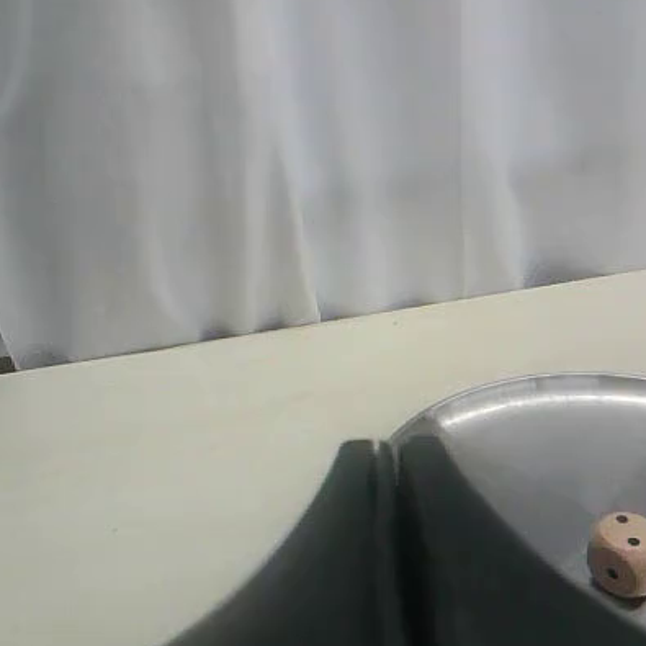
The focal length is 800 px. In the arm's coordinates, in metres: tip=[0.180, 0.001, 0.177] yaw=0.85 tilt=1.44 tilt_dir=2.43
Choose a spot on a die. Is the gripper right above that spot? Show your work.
Die: at (627, 555)
Spot straight below the gripper: below the picture
Gap right in the picture ≈ 0.098 m
Gap up in the picture ≈ 0.183 m
Picture right, in the arm's axes = (cos(yaw), sin(yaw)) = (cos(0.85), sin(0.85)) = (0.660, 0.751)
Picture up, in the arm's axes = (-sin(yaw), cos(yaw)) = (-0.751, 0.660)
Move = gap right × picture right + gap up × picture up = 0.098 × (0.660, 0.751) + 0.183 × (-0.751, 0.660) = (-0.073, 0.194) m
Target = tip + move = (0.180, 0.001) + (-0.073, 0.194) = (0.107, 0.195) m
Length of the move = √((-0.073)² + 0.194²) = 0.207 m
Lined up (within 0.02 m)? 0.207 ≥ 0.02, so no
